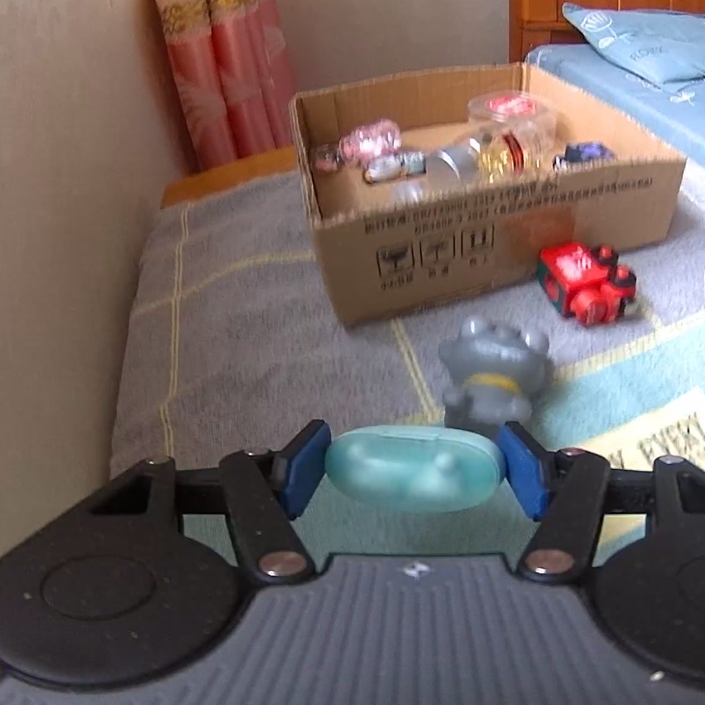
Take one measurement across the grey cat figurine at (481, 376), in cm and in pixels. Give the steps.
Physical size ~ 4.7 cm
Opposite edges: (447, 368), (540, 391)
Size in the image = sqrt((540 - 447)**2 + (391 - 368)**2) = 96 px
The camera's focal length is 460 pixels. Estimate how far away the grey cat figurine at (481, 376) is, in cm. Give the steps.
Distance = focal length * physical size / size in the image = 460 * 4.7 / 96 = 22.5 cm
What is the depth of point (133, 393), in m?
0.25
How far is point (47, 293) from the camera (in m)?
0.21
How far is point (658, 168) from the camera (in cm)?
25.3
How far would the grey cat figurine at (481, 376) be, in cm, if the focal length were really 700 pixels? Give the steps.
Distance = focal length * physical size / size in the image = 700 * 4.7 / 96 = 34.3 cm
